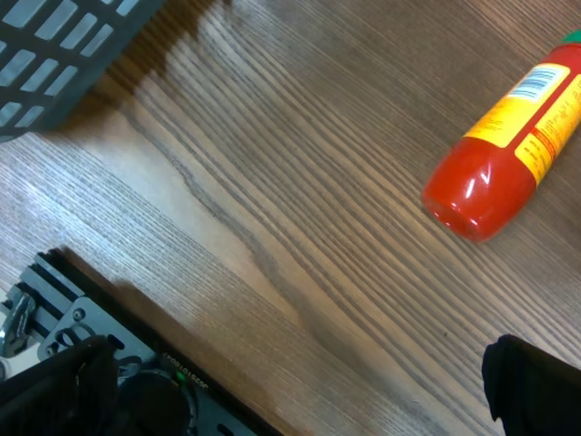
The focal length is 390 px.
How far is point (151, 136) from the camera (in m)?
0.315
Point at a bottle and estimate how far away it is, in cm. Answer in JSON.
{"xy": [487, 177], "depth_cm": 25.1}
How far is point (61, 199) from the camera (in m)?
0.325
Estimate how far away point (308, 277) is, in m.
0.319
